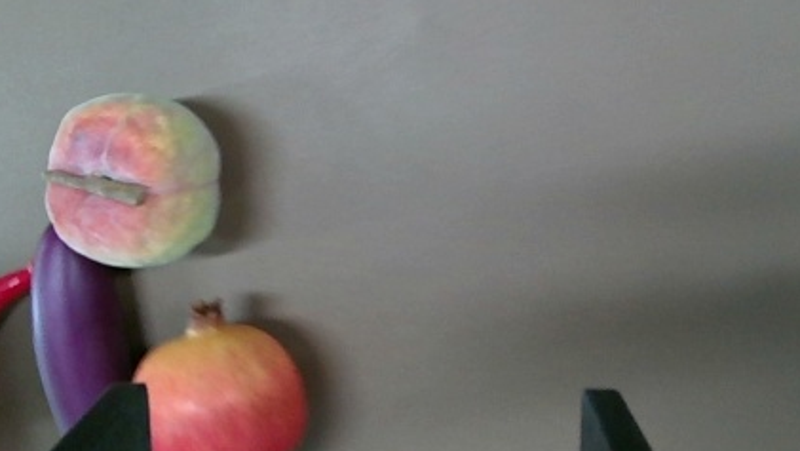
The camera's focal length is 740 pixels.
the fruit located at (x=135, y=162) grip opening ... 7 centimeters
